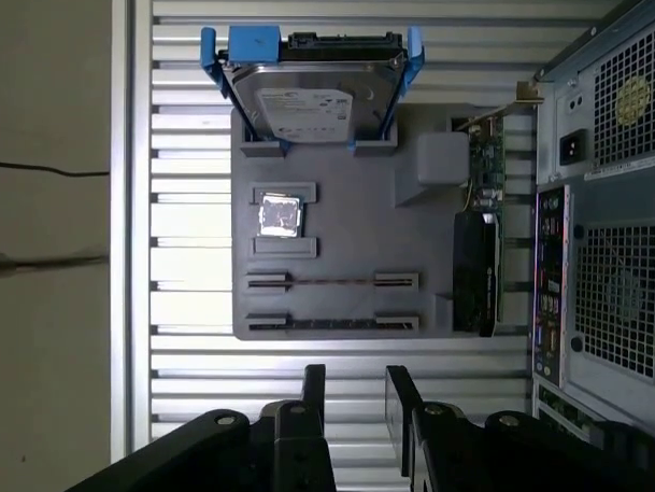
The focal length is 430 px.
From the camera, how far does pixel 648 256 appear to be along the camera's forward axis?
241 mm

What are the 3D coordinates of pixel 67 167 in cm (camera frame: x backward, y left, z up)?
(-117.4, 72.6, 21.9)

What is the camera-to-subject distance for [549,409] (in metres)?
0.342

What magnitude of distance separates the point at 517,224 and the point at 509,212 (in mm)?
13

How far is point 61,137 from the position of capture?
46.16 inches

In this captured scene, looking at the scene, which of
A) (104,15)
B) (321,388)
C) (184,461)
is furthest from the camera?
(104,15)

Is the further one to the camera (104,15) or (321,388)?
(104,15)

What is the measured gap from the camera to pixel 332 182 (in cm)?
37.1

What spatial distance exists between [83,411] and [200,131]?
45.27 inches

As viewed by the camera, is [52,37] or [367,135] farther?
[52,37]

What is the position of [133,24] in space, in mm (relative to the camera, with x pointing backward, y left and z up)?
(-377, 173, 198)

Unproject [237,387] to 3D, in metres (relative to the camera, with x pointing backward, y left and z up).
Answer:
(-0.380, 0.081, -0.126)

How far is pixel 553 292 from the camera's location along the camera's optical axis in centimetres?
33.8

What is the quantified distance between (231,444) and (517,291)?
0.338 meters

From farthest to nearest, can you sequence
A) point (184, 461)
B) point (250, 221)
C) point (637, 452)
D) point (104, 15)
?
1. point (104, 15)
2. point (250, 221)
3. point (637, 452)
4. point (184, 461)

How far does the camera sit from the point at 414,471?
0.359ft

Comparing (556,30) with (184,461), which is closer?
(184,461)

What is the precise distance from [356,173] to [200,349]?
0.685 ft

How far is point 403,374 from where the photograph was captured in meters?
0.149

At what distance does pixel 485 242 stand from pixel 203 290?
0.239 metres

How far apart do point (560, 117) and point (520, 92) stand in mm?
133

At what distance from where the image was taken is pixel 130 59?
376mm

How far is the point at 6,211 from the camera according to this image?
117.9 cm
